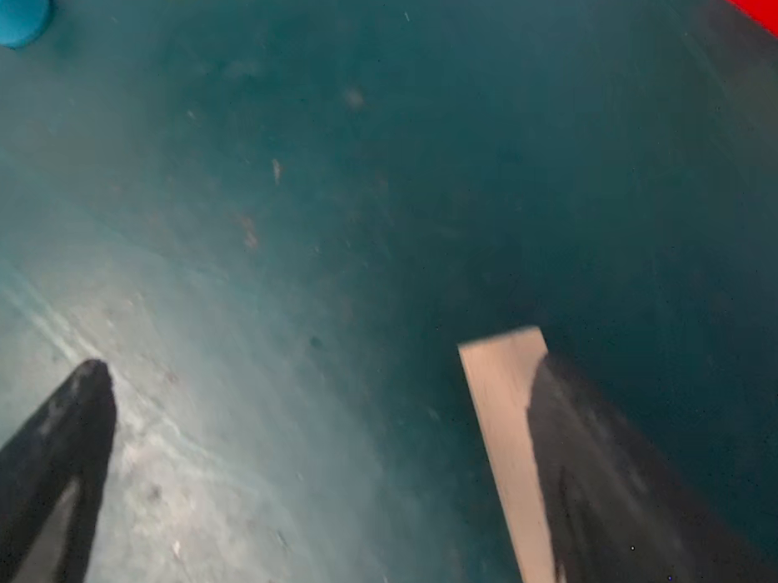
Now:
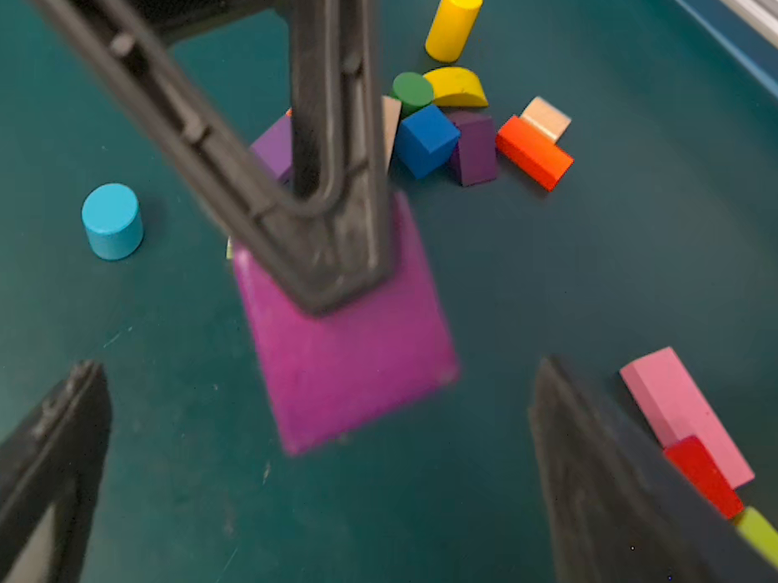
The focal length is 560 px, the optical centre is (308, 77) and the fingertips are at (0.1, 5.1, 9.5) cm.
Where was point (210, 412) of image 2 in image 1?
[192, 142]
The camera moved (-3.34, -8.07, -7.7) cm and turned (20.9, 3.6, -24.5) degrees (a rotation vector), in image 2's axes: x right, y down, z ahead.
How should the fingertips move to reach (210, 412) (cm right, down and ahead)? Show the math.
Same point in image 1: (192, 142)
Lens distortion: small
Corrected for the turn = (192, 142) rotated by (-20.9, -3.6, 24.5) degrees = (77, 293)
Parallax in x = 77 - 210 = -133 px
Pixels from centre = 77 - 308 = -231 px
Depth = (focal length * move right - pixels from centre * move ahead) / parallax = (560 * (-3.34) - (-231) * (-7.7)) / (-133) = (-1870.4 - 1778.7) / (-133) = -3649.1 / (-133) = 27.4 cm
Right of the camera ≈ -4.8 cm
Down from the camera ≈ 15.4 cm
From the fingertips = (right, down, depth) - fingertips = (-4.8, 15.4, 27.4) - (0.1, 5.1, 9.5) = (-4.9, 10.3, 17.9) cm
If I closed now, would that point be between the fingertips? no
